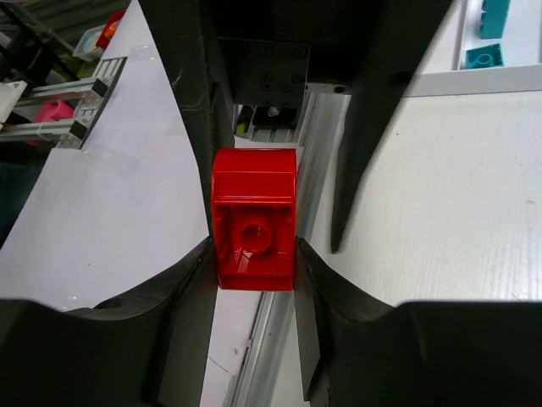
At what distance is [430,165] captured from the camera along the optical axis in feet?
1.164

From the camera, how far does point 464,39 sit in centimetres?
39.2

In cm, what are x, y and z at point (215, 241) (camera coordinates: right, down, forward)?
(-2.2, 1.3, 13.2)

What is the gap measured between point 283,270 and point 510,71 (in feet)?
1.113

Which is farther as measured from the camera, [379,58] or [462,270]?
[462,270]

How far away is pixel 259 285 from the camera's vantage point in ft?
0.458

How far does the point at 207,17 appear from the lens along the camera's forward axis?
11.5 centimetres

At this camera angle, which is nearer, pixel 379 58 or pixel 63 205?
pixel 379 58

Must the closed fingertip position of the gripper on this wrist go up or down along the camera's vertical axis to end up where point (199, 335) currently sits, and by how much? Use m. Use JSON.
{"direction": "down", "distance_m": 0.024}

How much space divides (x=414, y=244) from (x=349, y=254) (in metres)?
0.066

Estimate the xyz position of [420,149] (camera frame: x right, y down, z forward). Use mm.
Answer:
(166, -65, 367)

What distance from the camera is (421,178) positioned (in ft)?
1.161

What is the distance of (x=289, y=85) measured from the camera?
0.165m

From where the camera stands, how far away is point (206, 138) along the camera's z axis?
13.6 cm

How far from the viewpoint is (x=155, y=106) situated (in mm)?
626

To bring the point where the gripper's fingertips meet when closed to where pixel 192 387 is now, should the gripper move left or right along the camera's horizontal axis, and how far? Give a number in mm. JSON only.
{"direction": "left", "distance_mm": 17}

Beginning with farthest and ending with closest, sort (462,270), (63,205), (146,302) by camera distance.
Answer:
(63,205), (462,270), (146,302)

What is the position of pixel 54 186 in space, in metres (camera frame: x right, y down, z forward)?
(-0.449, -0.046, 0.680)

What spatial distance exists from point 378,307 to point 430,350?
0.150 feet

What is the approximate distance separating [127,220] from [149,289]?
0.488m

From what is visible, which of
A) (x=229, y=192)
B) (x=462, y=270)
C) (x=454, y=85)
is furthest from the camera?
(x=454, y=85)

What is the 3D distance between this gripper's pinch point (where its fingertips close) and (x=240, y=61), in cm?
8.6

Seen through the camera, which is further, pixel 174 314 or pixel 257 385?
pixel 257 385

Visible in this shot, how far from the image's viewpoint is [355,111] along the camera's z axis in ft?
0.426

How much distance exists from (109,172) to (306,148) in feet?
1.269

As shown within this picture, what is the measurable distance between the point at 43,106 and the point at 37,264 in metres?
0.440

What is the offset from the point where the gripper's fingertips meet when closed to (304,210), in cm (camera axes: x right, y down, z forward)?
(4.6, -1.4, 25.3)
